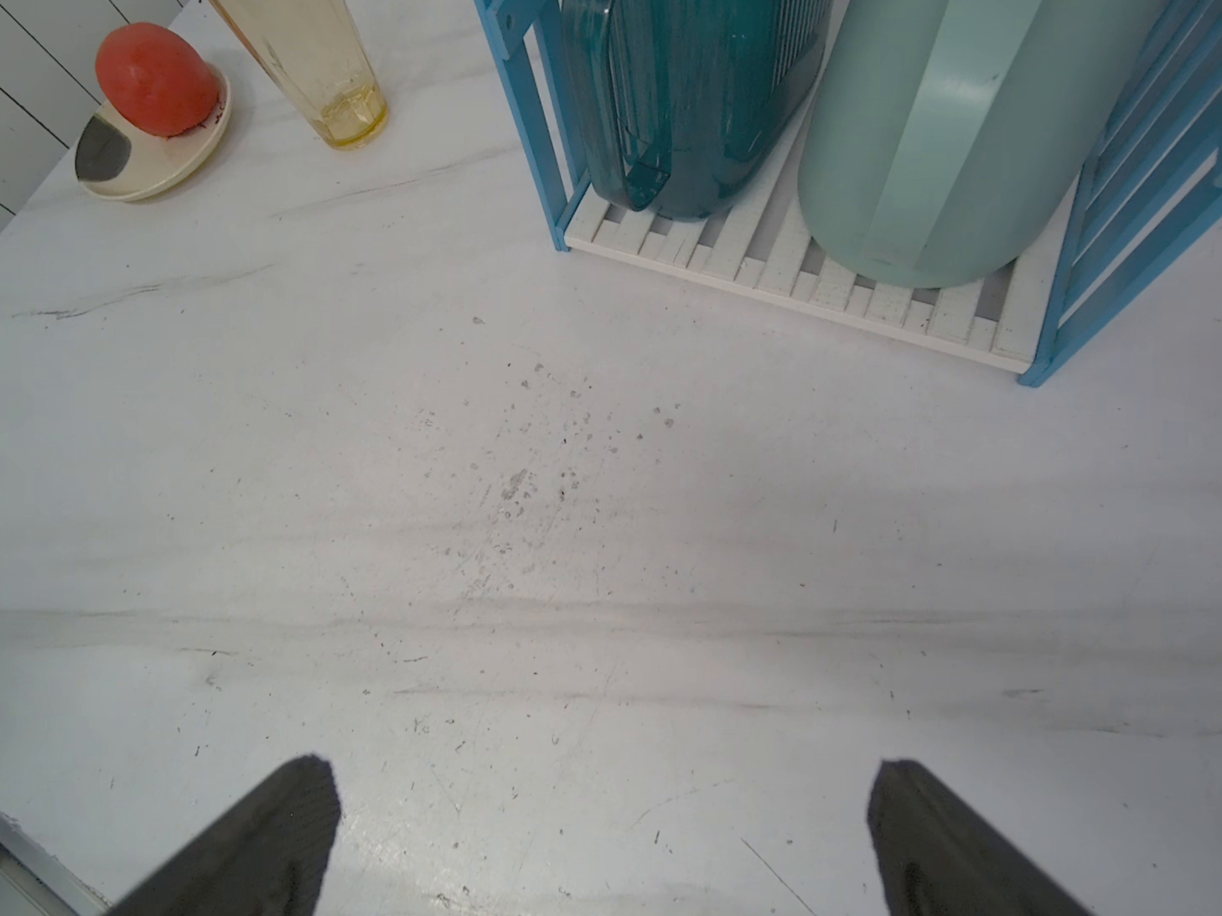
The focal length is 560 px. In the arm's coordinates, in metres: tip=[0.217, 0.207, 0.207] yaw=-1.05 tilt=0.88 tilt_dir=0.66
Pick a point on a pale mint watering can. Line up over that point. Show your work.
Pale mint watering can: at (980, 64)
Where the gripper would land: (676, 752)
Error right in the picture ≈ 0.112 m
Error up in the picture ≈ 0.194 m
Picture right, in the arm's axes = (cos(yaw), sin(yaw)) = (cos(-1.05), sin(-1.05)) = (0.498, -0.867)
Picture up, in the arm's axes = (-sin(yaw), cos(yaw)) = (0.867, 0.498)
Move = error right * picture right + error up * picture up = 0.112 * (0.498, -0.867) + 0.194 * (0.867, 0.498) = (0.224, 0.000) m
Target = tip + move = (0.217, 0.207) + (0.224, 0.000) = (0.441, 0.207) m
Distance to move = sqrt(0.224^2 + 0.000^2) = 0.224 m
Lined up already (within 0.02 m)? 0.224 >= 0.02, so no
